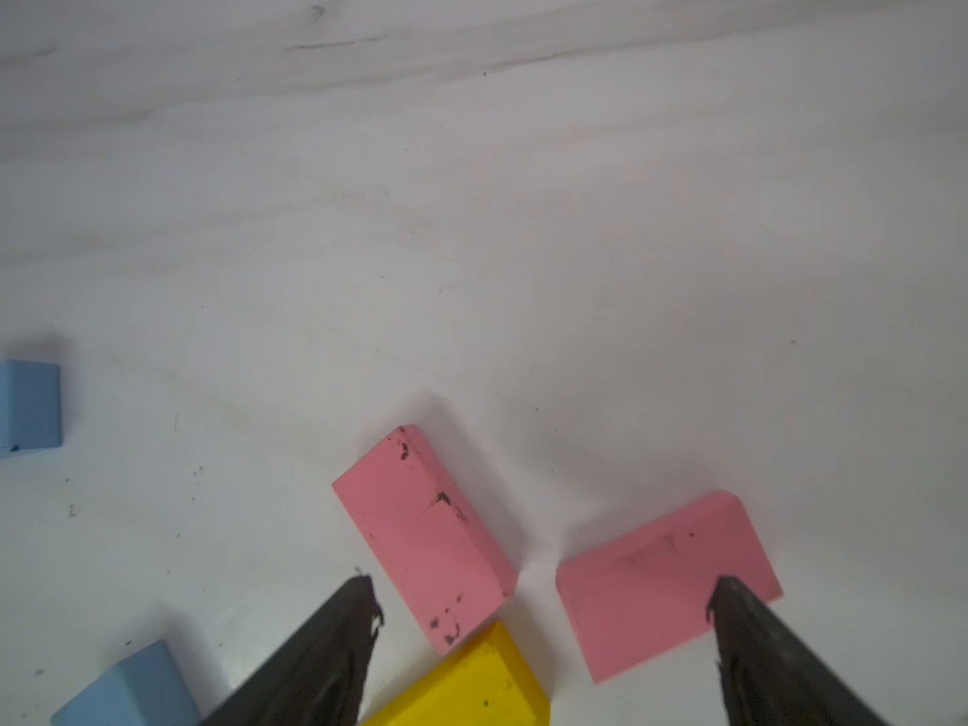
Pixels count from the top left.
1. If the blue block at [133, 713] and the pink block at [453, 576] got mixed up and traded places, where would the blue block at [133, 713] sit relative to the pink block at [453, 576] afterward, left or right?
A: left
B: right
B
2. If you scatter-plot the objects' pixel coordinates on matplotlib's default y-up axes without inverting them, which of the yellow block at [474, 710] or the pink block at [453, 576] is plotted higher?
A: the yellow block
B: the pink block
A
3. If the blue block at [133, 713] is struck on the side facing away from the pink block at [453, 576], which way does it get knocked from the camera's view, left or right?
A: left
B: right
B
